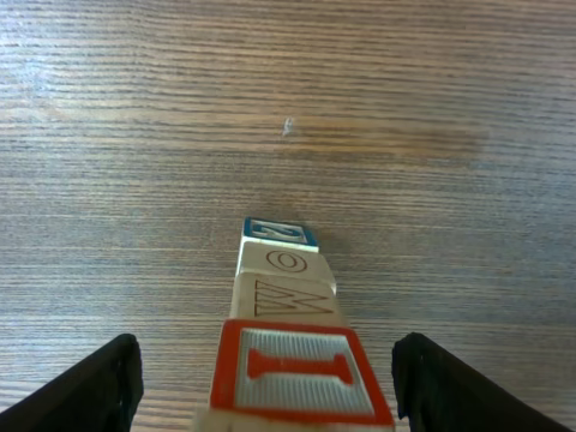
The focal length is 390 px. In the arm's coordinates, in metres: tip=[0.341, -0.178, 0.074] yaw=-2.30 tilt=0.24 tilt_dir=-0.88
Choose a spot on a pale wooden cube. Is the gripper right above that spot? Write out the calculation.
Pale wooden cube: pixel (271, 259)
Where the gripper would land: (265, 250)
Error right in the image ≈ 0.001 m
Error up in the image ≈ 0.011 m, after correcting for the viewing angle (in raw pixels, the point is below the landing spot)
Image right, in the arm's axes = (cos(yaw), sin(yaw)) = (cos(-2.30), sin(-2.30)) = (-0.666, -0.746)
Image up, in the arm's axes = (-sin(yaw), cos(yaw)) = (0.746, -0.666)
Move = error right × image right + error up × image up = 0.001 × (-0.666, -0.746) + 0.011 × (0.746, -0.666) = (0.008, -0.008) m
New position = tip + move = (0.341, -0.178) + (0.008, -0.008) = (0.349, -0.186) m
Distance to move = √(0.008² + (-0.008)²) = 0.011 m
Lined up (within 0.02 m)? 0.011 < 0.02, so yes
